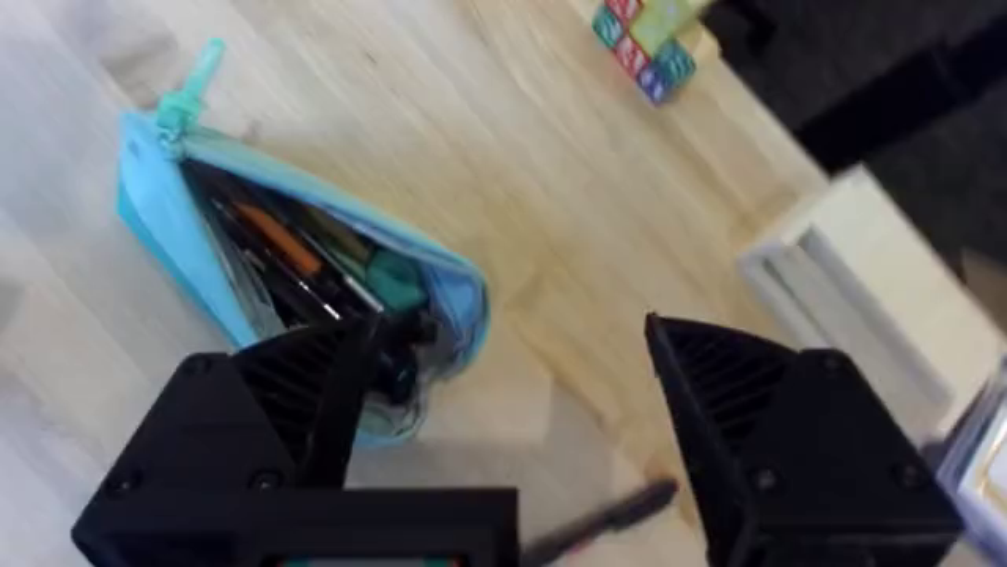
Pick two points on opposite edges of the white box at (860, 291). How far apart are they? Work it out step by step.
Actual size ≈ 18.2 cm
Endpoints: (796, 214), (961, 410)
Size in pixels = √((961 − 796)² + (410 − 214)²) = 256 px
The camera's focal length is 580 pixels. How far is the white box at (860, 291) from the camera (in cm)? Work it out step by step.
Depth = focal length × actual size ÷ size in pixels = 580 × 18.2 ÷ 256 = 41.2 cm
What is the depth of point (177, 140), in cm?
27.2
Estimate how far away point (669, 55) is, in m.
0.436
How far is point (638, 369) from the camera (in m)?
0.410
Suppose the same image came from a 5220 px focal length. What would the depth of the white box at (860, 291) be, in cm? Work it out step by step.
Depth = focal length × actual size ÷ size in pixels = 5220 × 18.2 ÷ 256 = 371.1 cm
